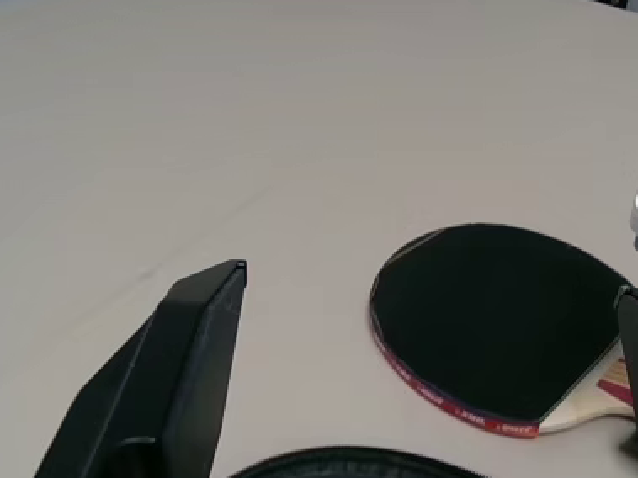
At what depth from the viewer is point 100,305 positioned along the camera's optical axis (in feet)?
1.329

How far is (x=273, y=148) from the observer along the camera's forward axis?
521mm

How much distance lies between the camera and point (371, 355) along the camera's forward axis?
363 mm

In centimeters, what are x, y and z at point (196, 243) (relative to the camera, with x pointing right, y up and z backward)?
(-7.9, -0.3, -44.2)

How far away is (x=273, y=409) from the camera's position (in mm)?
340

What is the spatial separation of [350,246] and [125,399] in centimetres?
34.6

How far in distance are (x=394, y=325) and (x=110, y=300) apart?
0.171 m

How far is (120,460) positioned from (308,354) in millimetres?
289

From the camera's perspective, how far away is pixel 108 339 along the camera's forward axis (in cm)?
38.7

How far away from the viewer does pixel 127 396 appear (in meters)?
0.085

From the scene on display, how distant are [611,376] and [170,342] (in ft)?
0.977

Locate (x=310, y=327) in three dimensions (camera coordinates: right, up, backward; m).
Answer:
(-0.004, -0.050, -0.379)

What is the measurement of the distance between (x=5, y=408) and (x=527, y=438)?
263 millimetres

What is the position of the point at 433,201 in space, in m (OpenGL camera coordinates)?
(0.079, 0.026, -0.455)

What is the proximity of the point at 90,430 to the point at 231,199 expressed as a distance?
1.306ft

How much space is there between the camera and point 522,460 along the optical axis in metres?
0.306

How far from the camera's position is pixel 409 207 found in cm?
45.3

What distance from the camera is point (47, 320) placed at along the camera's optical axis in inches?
15.63
